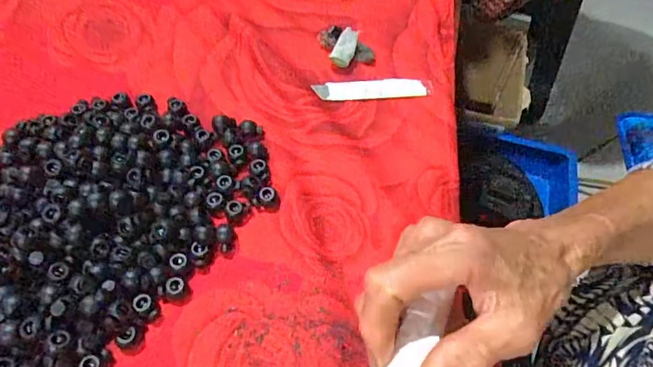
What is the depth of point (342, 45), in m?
0.422
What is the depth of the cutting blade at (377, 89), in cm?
41.9
